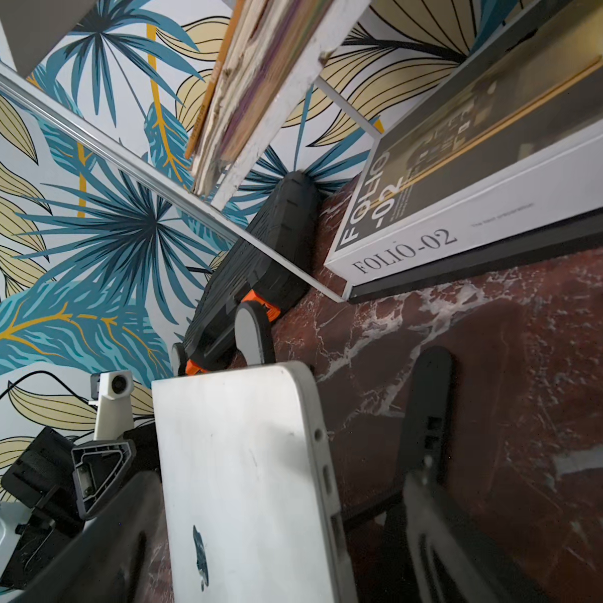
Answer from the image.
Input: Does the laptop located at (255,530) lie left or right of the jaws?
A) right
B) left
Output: B
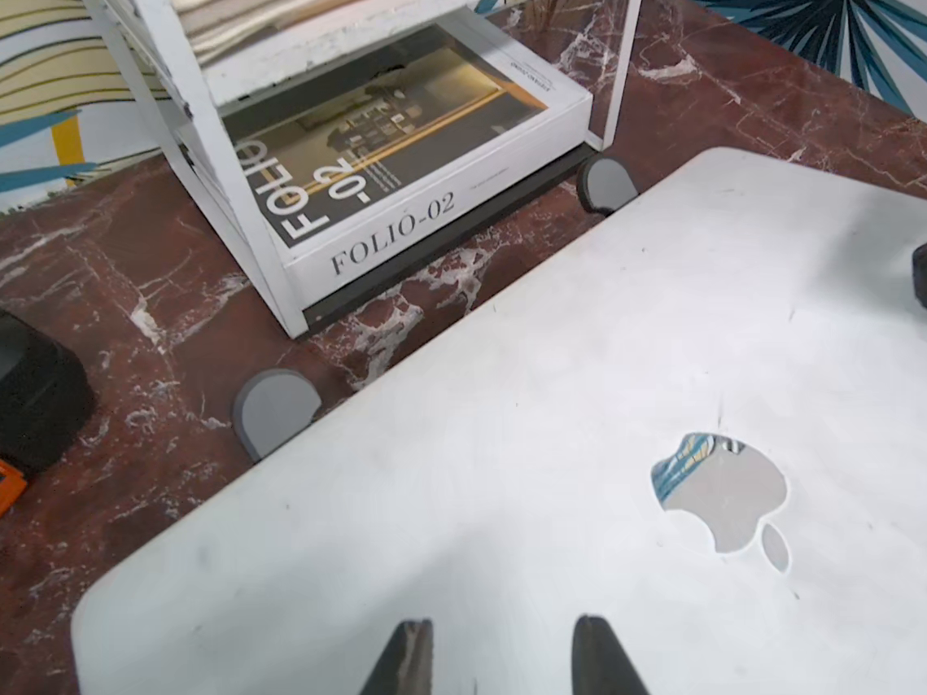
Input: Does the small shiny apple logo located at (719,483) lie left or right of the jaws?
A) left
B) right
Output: B
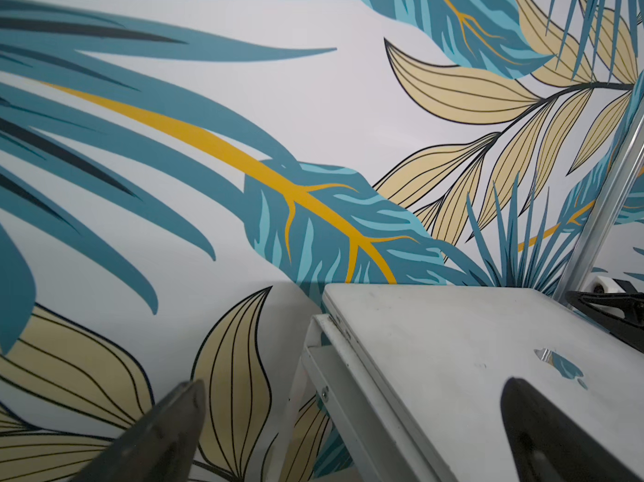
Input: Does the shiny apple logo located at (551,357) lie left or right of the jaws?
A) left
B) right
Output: B
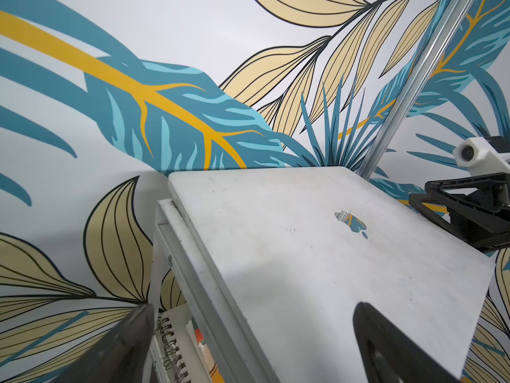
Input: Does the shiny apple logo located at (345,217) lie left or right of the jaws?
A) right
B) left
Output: A
